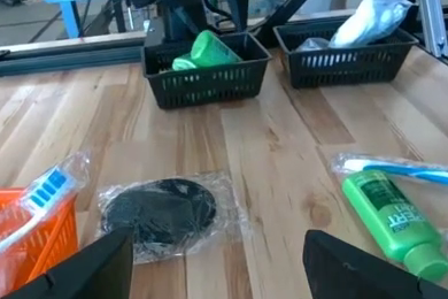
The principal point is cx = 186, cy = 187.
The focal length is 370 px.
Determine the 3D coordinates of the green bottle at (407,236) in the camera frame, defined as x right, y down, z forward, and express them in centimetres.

[14.9, 3.3, 24.9]

